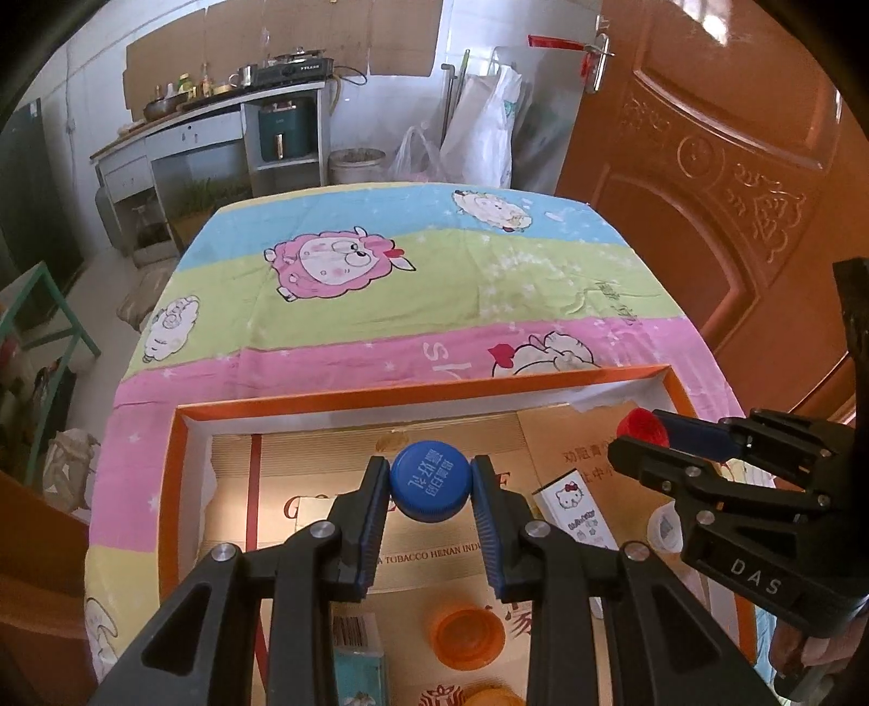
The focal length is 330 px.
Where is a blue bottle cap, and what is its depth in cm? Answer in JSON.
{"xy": [430, 481], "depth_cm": 11.1}
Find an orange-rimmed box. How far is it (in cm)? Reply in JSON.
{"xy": [348, 405], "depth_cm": 15.7}
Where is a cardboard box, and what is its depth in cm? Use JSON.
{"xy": [381, 396], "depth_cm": 15.6}
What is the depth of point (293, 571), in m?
0.061
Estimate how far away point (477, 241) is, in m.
0.298
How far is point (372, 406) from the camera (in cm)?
16.1
